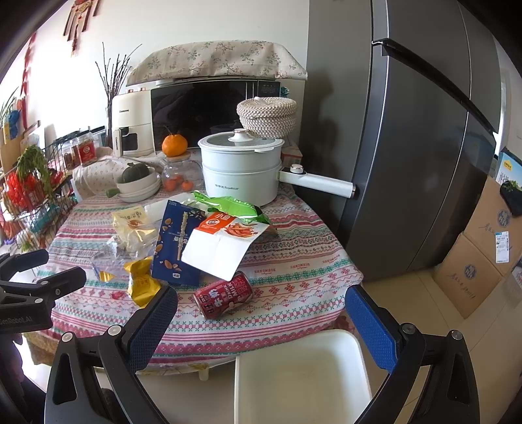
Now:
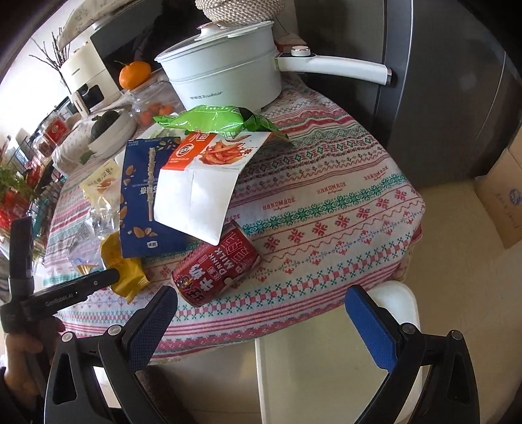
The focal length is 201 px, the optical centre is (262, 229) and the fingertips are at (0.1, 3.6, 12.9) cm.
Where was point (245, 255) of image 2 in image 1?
[245, 290]
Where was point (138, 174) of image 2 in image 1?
[173, 226]
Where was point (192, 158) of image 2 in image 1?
[219, 228]
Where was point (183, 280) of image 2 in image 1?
[203, 297]
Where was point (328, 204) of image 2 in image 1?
[296, 275]
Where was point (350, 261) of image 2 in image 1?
[307, 306]
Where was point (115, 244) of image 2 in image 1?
[142, 268]
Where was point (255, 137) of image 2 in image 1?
[260, 226]
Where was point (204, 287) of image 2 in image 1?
[216, 304]
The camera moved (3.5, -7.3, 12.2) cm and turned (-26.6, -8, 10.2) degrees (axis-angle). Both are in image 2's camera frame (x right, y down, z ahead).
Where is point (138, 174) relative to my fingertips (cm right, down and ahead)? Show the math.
In image 1: (173, 226)
Lens distortion: too large to triangulate
Depth by eye ≈ 23.2 cm
Right of the camera ≈ -17.1 cm
Down from the camera ≈ -7.7 cm
From the fingertips = (right, down, depth) - fingertips = (-17.1, -7.7, 23.2) - (0.1, 3.6, 12.9) = (-17.2, -11.3, 10.3) cm
Between the fingers? no
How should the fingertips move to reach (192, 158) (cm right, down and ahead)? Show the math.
In image 1: (219, 228)
Lens distortion: too large to triangulate
Depth by eye ≈ 20.4 cm
Right of the camera ≈ -7.8 cm
Down from the camera ≈ -7.9 cm
From the fingertips = (right, down, depth) - fingertips = (-7.8, -7.9, 20.4) - (0.1, 3.6, 12.9) = (-7.9, -11.5, 7.5) cm
Between the fingers? no
